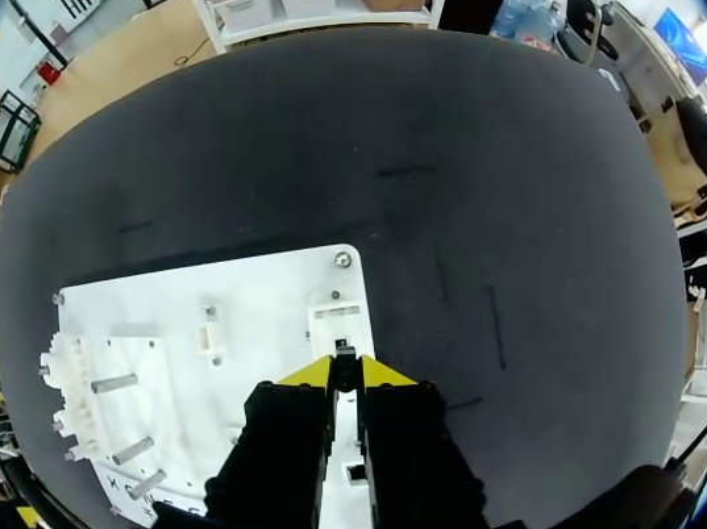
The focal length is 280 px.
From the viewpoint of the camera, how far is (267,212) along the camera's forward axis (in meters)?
0.169

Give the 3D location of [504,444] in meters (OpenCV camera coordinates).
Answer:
(0.104, 0.125, 0.142)

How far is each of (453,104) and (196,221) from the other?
0.210m

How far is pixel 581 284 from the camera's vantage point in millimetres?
159

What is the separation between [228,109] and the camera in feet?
0.603

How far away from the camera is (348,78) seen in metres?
0.188

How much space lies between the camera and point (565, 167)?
0.176 m

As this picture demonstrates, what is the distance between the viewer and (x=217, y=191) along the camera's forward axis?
0.172 metres

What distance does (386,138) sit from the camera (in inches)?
6.98

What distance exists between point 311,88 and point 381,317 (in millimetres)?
178

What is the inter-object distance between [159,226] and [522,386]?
277 millimetres

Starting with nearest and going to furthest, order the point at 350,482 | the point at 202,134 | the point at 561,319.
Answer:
the point at 350,482 < the point at 561,319 < the point at 202,134

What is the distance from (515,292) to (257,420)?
0.538 feet

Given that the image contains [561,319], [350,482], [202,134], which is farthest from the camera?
[202,134]

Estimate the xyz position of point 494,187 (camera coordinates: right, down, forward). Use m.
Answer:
(0.098, -0.053, 0.172)

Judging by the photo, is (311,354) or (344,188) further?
(344,188)

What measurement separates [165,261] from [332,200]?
0.125 m

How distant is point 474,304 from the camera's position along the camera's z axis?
0.159 m

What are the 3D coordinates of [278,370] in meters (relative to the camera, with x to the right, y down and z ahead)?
(-0.043, 0.061, 0.149)

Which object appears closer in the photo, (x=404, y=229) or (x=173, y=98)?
(x=404, y=229)

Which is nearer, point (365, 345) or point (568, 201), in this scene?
point (365, 345)

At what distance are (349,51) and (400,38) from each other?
5.6 cm

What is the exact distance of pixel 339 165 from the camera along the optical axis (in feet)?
0.571
